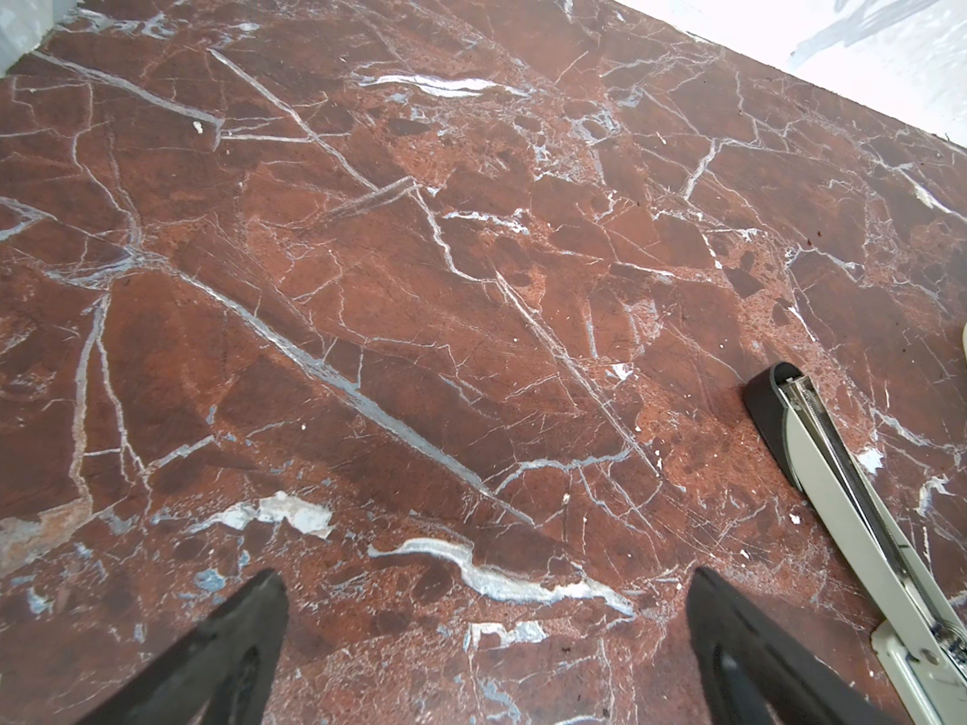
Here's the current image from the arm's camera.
How deep is the long stapler relative to the fingertips, in the gripper's pointing direction (millimetres)? Roughly is fine. Just the number.
Answer:
43
Compared with the jaws, is the long stapler on the left or the right?
Answer:
right
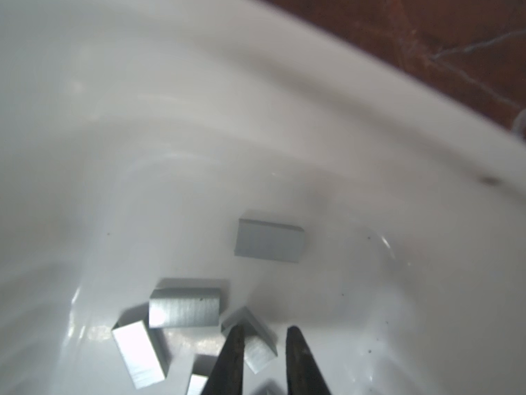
How deep is the white bin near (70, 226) relative to the fingertips, in the gripper's pointing direction (millimetres)? Roughly is fine. Just the number.
Answer:
8
Compared with the jaws, is the white bin on the left or the right?
Answer:
left
